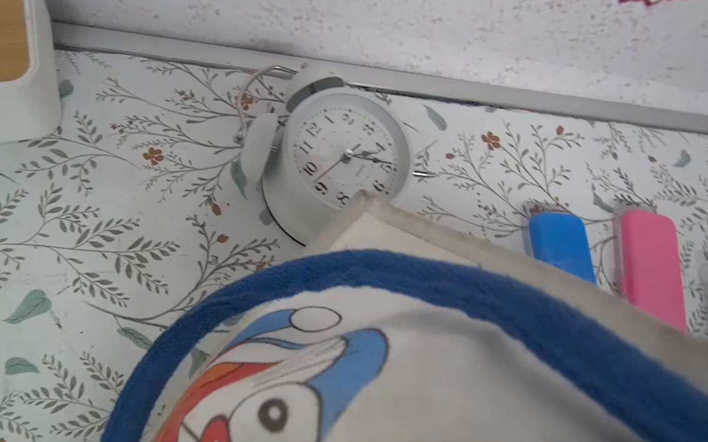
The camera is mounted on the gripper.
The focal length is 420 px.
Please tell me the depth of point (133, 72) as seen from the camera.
The depth is 340 mm.
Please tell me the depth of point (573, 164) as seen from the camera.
The depth is 471 mm.
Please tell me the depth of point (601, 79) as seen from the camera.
The depth is 529 mm.
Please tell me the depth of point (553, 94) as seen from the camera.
The depth is 523 mm.
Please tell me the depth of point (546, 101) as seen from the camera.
The depth is 514 mm.
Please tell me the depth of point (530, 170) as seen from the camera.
The depth is 448 mm.
